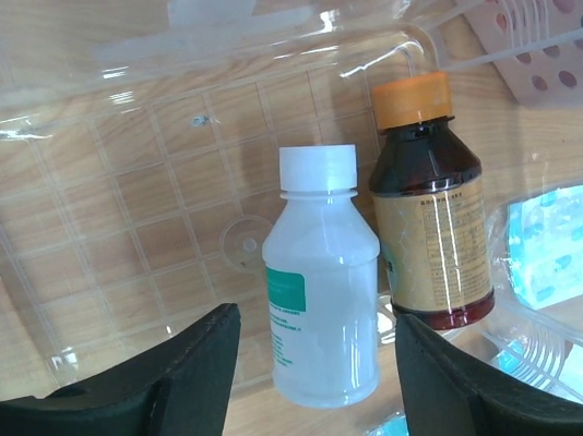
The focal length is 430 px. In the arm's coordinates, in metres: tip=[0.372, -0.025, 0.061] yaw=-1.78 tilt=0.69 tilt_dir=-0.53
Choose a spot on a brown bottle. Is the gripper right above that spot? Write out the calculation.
Brown bottle: pixel (426, 190)
Spot straight below the gripper: (310, 310)
Gap right in the picture ≈ 0.045 m
Gap up in the picture ≈ 0.044 m
Picture right, in the arm's axes = (cos(yaw), sin(yaw)) = (cos(-1.78), sin(-1.78)) = (-0.208, -0.978)
Picture up, in the arm's axes = (-sin(yaw), cos(yaw)) = (0.978, -0.208)
Move = gap right · picture right + gap up · picture up = 0.045 · (-0.208, -0.978) + 0.044 · (0.978, -0.208) = (0.034, -0.053) m
Goal = tip + move = (0.372, -0.025) + (0.034, -0.053) = (0.406, -0.078) m
Distance to move = √(0.034² + (-0.053)²) = 0.063 m
Lined up (within 0.02 m)? 0.063 ≥ 0.02, so no
